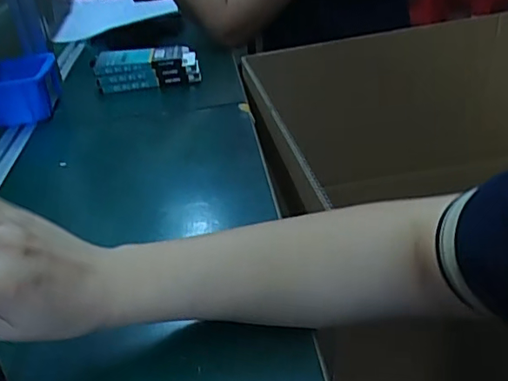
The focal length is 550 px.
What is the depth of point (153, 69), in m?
0.856
